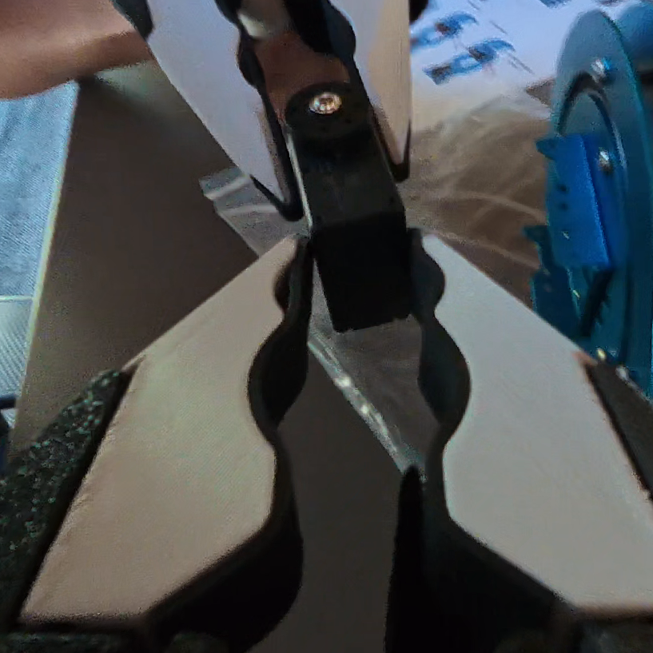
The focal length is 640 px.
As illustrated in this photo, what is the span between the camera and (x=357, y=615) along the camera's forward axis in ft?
0.61

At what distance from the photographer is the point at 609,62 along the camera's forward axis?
5.39 inches

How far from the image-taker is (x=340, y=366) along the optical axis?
0.790ft

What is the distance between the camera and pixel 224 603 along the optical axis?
0.229 ft

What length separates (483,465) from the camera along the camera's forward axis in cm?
7.8

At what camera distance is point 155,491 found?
78 millimetres

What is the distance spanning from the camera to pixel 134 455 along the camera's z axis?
8.2 centimetres

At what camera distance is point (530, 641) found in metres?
0.06

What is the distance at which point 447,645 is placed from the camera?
176mm
